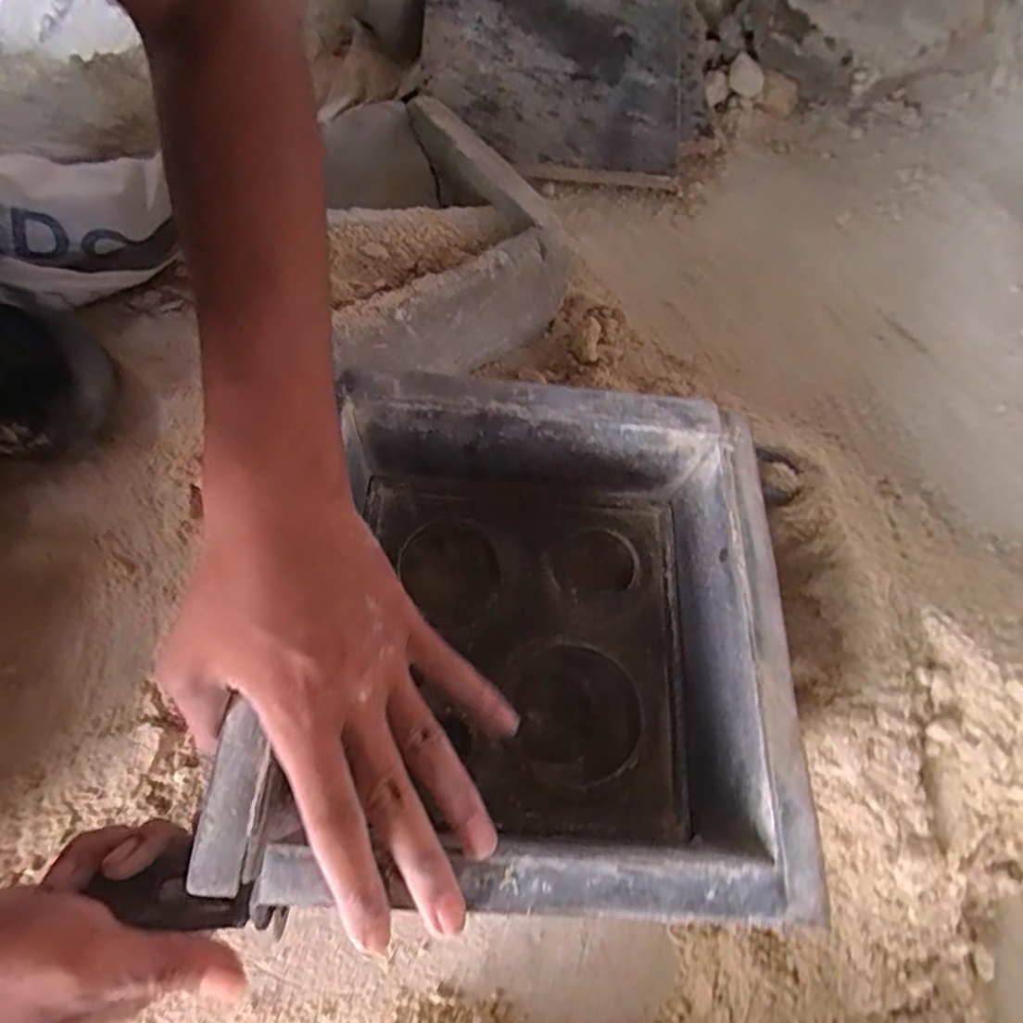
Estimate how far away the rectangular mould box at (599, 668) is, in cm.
31.2
